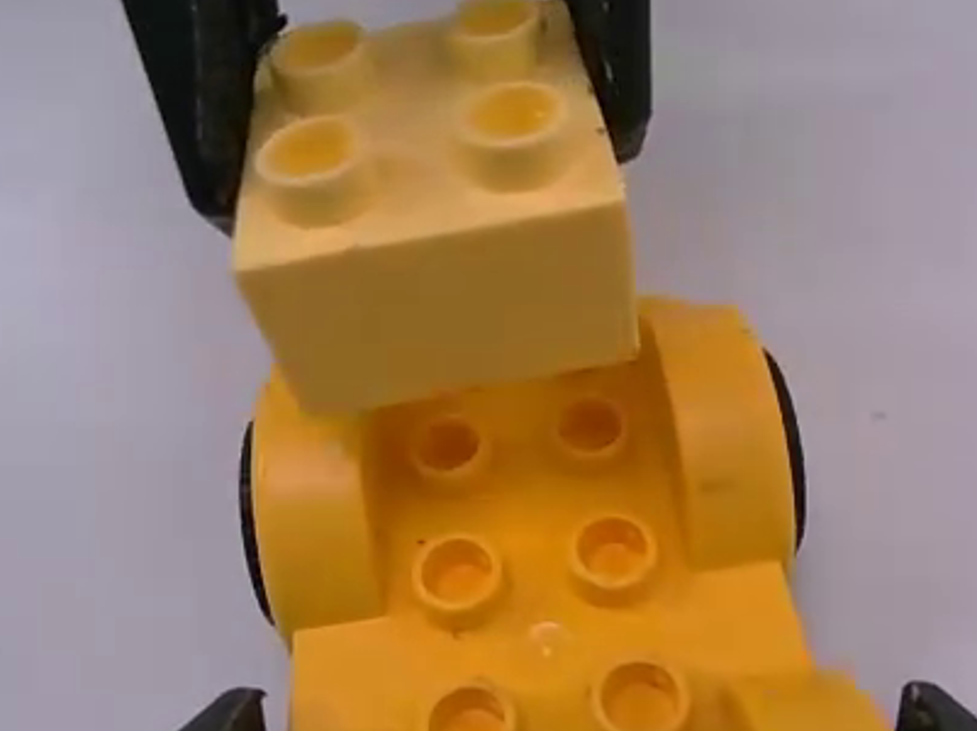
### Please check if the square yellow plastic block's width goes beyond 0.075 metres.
no

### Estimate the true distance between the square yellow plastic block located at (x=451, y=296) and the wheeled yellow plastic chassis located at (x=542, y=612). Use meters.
0.033 metres

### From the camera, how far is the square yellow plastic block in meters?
0.082 metres

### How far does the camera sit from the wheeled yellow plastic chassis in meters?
0.095 metres

